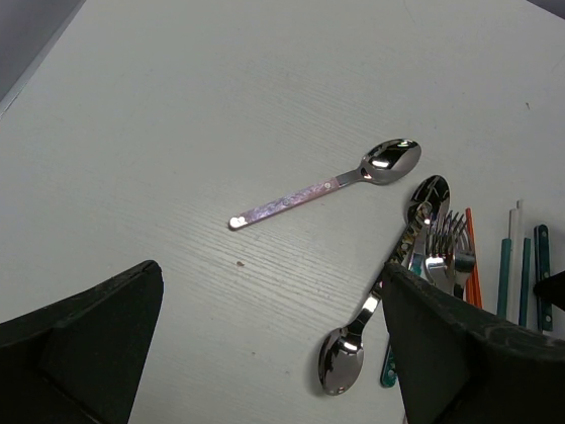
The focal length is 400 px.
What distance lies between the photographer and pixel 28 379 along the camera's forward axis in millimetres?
72

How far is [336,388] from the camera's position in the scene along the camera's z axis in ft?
1.08

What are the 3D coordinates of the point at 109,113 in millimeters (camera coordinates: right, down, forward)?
(-165, -93, 381)

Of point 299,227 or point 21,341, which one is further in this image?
point 299,227

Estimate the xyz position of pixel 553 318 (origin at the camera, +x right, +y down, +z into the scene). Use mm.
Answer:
(284, 111, 406)

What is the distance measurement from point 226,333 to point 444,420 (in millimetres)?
273

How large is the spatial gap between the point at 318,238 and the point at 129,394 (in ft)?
0.92

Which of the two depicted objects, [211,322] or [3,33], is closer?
[211,322]

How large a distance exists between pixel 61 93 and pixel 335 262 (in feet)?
1.00

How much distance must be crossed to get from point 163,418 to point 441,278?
0.28m

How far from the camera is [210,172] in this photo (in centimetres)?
38.3

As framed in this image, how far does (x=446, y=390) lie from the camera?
0.09 metres

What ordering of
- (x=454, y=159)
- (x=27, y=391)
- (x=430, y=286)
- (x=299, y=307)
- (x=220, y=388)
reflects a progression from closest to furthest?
(x=27, y=391) → (x=430, y=286) → (x=220, y=388) → (x=299, y=307) → (x=454, y=159)

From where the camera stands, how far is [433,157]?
1.438 ft

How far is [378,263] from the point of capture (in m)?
0.39

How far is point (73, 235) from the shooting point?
0.34 meters

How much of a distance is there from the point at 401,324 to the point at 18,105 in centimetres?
39.6

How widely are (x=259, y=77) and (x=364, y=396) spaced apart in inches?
13.05

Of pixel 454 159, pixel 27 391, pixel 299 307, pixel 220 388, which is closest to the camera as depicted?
pixel 27 391

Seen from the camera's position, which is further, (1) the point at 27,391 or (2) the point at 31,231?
(2) the point at 31,231

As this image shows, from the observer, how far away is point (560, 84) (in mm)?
511

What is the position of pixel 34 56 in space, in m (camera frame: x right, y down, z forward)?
(-0.240, -0.151, 0.388)

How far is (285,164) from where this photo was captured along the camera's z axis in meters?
0.40
